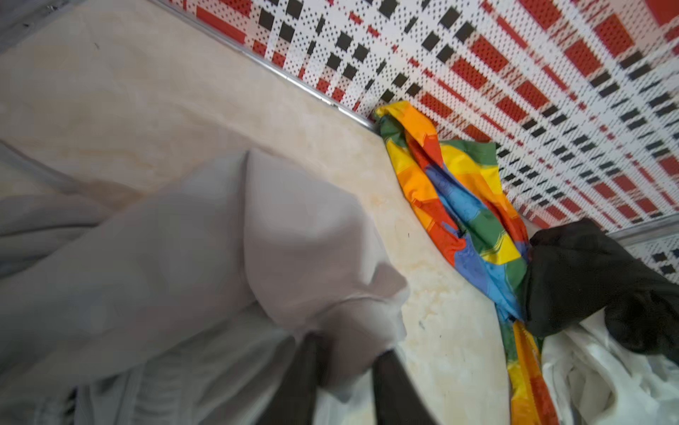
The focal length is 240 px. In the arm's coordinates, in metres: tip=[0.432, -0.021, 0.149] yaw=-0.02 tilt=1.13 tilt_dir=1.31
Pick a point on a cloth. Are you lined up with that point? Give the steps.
Cloth: pixel (446, 173)
Where the gripper would land if lowered vertically: (264, 368)
Error right in the image: about 0.249 m
Error up in the image: about 0.268 m
Image right, in the arm's axes = (cos(yaw), sin(yaw)) = (cos(-0.02), sin(-0.02)) = (1.000, -0.020)
Image up, in the arm's axes = (-sin(yaw), cos(yaw)) = (0.020, 1.000)
Move = error right * image right + error up * image up = 0.249 * (1.000, -0.020) + 0.268 * (0.020, 1.000) = (0.254, 0.263) m
Goal = tip + move = (0.432, -0.021) + (0.254, 0.263) = (0.686, 0.242) m
Distance to move = sqrt(0.254^2 + 0.263^2) = 0.366 m
Lined up (within 0.02 m)? 0.366 >= 0.02, so no
